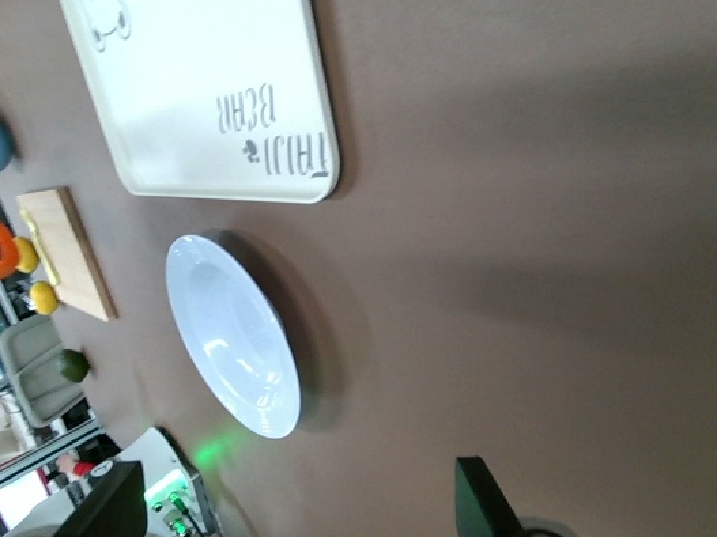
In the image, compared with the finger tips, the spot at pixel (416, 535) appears lower.
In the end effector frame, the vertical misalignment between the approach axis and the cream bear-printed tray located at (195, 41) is 22 cm up.
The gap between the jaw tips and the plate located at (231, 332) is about 42 cm.
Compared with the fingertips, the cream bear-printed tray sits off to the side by 10 cm to the left.
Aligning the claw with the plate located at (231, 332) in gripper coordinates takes 10 cm to the left and 5 cm down.
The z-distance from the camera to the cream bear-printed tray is 42 cm.
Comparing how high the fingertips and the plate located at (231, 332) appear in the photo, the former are lower.
